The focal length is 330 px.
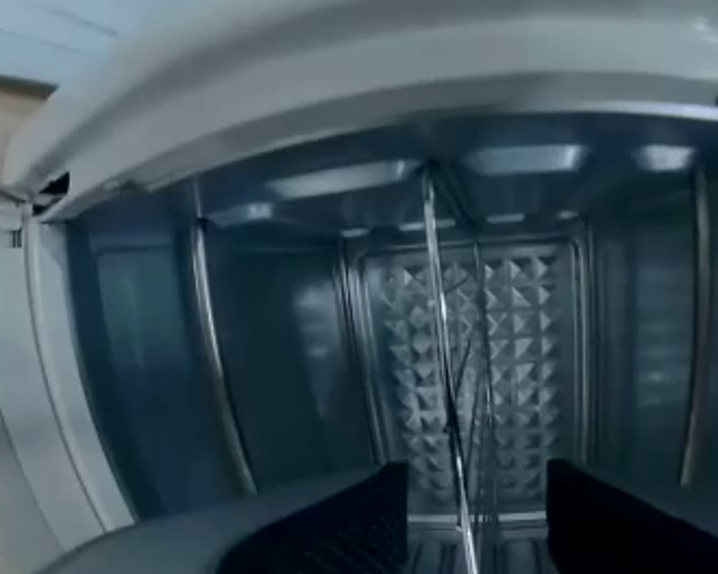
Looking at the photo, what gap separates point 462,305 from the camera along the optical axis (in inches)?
11.01

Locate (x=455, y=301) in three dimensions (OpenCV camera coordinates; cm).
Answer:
(8.4, 1.2, 28.2)

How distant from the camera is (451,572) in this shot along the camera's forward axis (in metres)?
0.244

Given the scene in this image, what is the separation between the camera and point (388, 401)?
1.027 ft

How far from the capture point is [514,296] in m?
0.266

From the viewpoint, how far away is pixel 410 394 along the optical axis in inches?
12.01

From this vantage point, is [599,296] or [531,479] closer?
[599,296]

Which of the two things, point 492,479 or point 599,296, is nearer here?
point 599,296

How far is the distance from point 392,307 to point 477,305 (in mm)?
77

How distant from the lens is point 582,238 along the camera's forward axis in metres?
0.238

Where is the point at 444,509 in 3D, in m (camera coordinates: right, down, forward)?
(0.077, 0.243, 0.306)

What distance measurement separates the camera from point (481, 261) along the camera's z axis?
0.273 m

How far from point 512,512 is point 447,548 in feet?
0.268

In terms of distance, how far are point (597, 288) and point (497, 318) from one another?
0.096m

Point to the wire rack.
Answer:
[460,383]

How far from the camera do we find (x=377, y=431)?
0.317 metres

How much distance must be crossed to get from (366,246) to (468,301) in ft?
0.341
